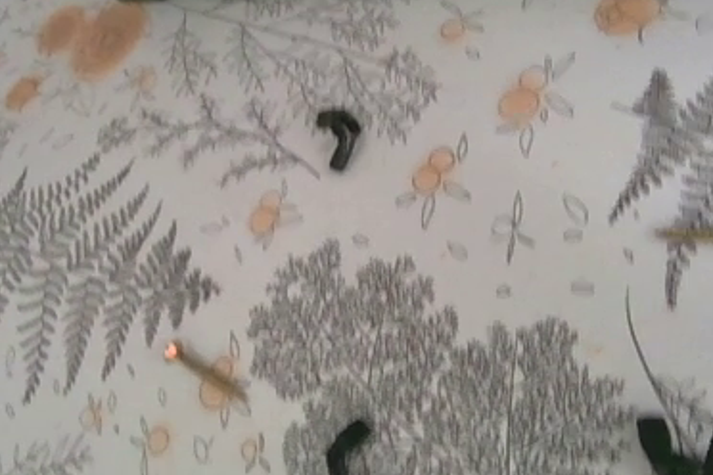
- Sweeping sideways from the photo's centre, which direction gets you to the brass screw @ (206, 372) before you hit the edge, left or right?
= left
- Which way, left or right, should the robot turn its wrist to bring the brass screw @ (206, 372) to the middle of the picture?
= left
